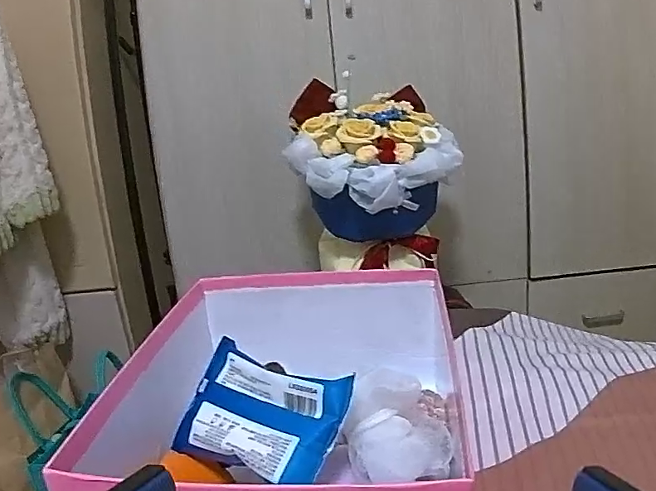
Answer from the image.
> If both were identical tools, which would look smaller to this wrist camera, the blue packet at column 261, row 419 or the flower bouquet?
the flower bouquet
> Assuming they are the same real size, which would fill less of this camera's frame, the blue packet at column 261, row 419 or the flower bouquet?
the flower bouquet
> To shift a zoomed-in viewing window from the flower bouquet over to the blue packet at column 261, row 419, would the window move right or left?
left
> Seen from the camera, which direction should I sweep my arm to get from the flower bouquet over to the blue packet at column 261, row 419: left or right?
left
